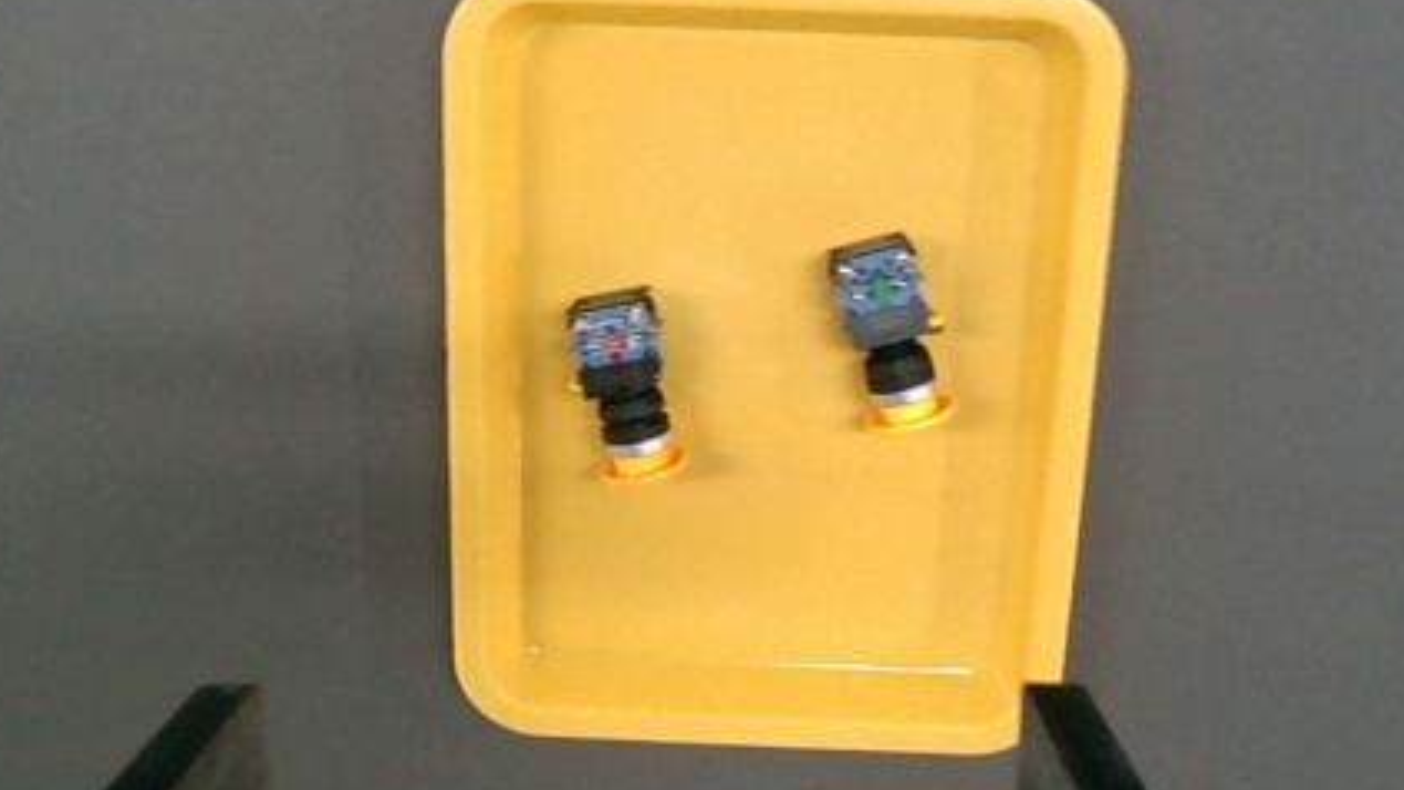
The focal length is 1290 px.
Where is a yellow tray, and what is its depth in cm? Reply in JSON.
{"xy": [675, 131], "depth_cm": 53.2}
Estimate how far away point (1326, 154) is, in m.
0.525
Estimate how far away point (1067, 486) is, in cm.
54.0
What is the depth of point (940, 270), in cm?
54.1
